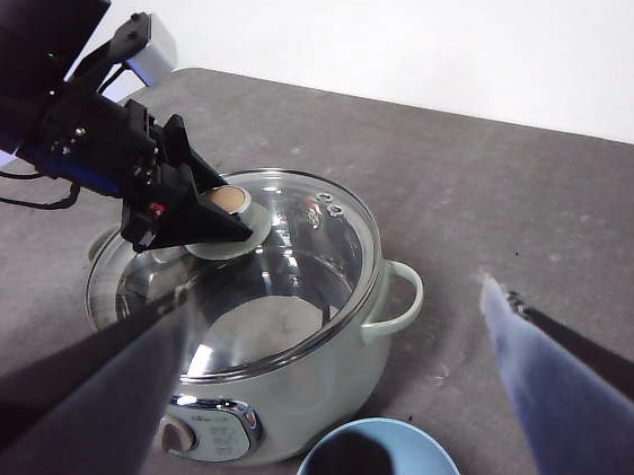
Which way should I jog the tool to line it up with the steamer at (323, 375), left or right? left
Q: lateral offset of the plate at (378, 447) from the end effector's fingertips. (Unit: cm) 2.8 cm right
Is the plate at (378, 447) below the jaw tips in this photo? yes
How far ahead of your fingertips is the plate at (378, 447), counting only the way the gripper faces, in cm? 17.9 cm
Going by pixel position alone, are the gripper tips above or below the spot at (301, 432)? above
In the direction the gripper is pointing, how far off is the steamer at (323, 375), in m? 0.180 m
